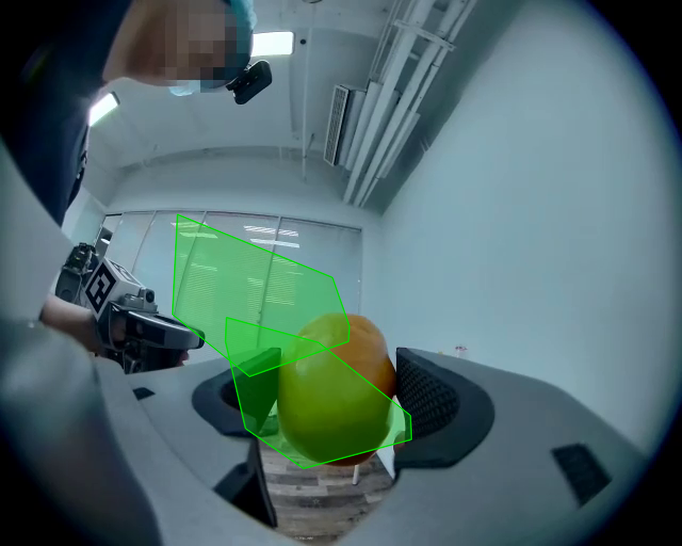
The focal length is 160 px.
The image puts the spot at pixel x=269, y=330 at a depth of 1.7 m.
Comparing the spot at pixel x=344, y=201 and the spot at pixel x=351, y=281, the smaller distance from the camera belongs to the spot at pixel x=351, y=281.
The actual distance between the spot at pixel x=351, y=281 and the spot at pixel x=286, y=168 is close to 2.2 m.
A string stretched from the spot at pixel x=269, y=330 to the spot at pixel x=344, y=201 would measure 2.0 m.
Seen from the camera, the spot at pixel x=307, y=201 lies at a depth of 2.2 m.
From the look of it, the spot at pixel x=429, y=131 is 1.2 m from the camera.
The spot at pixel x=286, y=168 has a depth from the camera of 2.4 m.
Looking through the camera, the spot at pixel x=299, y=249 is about 2.0 m away.
